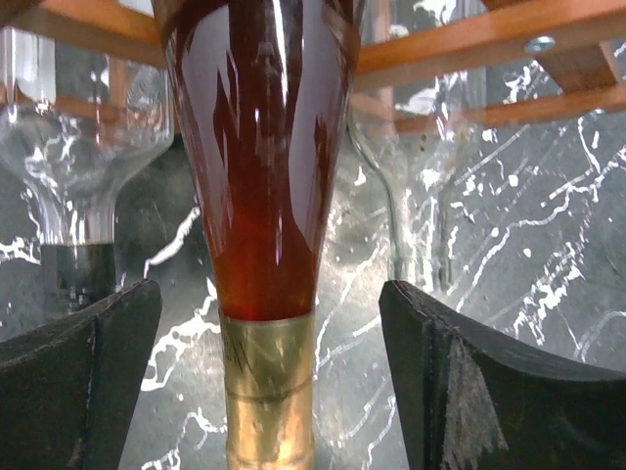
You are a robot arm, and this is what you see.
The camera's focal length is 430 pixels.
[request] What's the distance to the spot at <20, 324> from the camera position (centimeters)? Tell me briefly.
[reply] 24cm.
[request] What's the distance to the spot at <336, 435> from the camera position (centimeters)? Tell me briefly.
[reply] 27cm.
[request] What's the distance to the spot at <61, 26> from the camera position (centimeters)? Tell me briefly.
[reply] 12cm.
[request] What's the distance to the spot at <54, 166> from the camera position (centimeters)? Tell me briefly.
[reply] 16cm.
